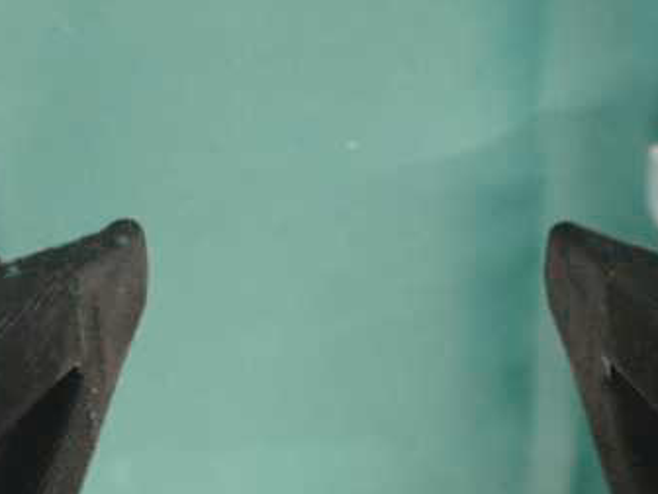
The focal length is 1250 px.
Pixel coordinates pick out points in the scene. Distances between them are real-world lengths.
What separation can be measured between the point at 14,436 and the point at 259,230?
247 millimetres

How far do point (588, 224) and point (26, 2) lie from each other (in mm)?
184

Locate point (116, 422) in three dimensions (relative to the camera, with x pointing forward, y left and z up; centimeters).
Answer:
(40.1, 6.8, -5.6)

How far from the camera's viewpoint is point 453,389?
16.16 inches

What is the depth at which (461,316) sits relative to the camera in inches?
15.81

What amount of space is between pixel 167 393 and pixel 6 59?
116mm

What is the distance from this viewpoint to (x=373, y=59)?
370 mm

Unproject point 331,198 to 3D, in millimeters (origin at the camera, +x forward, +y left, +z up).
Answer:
(383, -1, 15)

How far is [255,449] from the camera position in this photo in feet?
1.346

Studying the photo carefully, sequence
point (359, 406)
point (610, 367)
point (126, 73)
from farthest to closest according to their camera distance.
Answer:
point (359, 406)
point (126, 73)
point (610, 367)

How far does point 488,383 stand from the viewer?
41.1 cm

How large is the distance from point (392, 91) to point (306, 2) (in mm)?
37

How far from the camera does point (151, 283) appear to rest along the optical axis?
386 millimetres

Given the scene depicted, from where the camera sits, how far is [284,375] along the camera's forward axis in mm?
402

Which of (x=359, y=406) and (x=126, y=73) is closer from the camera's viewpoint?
(x=126, y=73)

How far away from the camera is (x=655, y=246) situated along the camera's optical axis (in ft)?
1.315

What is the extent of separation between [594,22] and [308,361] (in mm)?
138

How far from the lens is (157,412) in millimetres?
402

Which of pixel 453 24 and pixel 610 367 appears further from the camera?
pixel 453 24

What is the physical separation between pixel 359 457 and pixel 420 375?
0.035 meters

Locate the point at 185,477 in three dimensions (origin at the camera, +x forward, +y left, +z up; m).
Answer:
(0.411, 0.047, -0.075)

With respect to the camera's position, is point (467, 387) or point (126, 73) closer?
point (126, 73)

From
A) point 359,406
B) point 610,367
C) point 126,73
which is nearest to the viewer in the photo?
point 610,367
